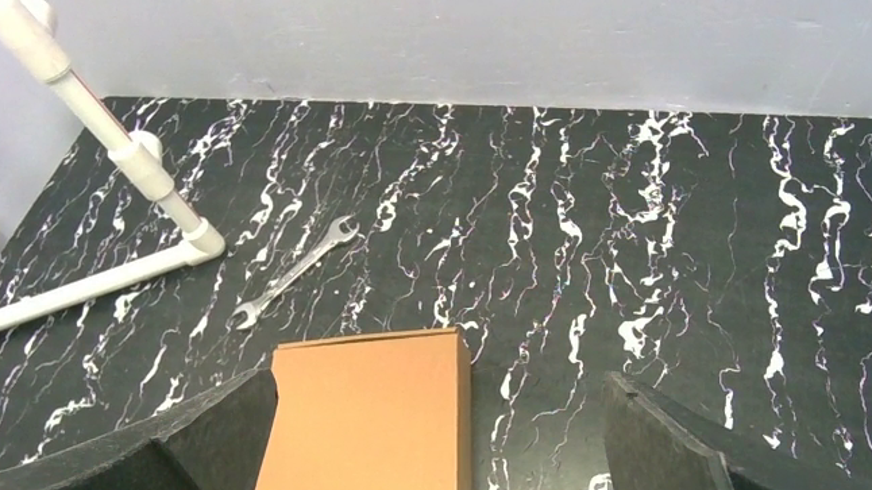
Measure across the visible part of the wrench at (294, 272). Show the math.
Actual size ~ 17.9 cm
Edge pixels: (231, 328), (347, 226)
Apparent size = sqrt((347 - 231)**2 + (328 - 226)**2) = 154 px
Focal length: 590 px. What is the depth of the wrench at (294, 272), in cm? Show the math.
Distance from the camera = focal length * actual size / apparent size = 590 * 17.9 / 154 = 68.6 cm
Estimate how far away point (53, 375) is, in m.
0.694
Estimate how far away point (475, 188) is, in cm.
68.5
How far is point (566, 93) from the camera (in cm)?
70.2
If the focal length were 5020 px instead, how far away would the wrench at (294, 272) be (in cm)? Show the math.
Distance from the camera = focal length * actual size / apparent size = 5020 * 17.9 / 154 = 583.5 cm
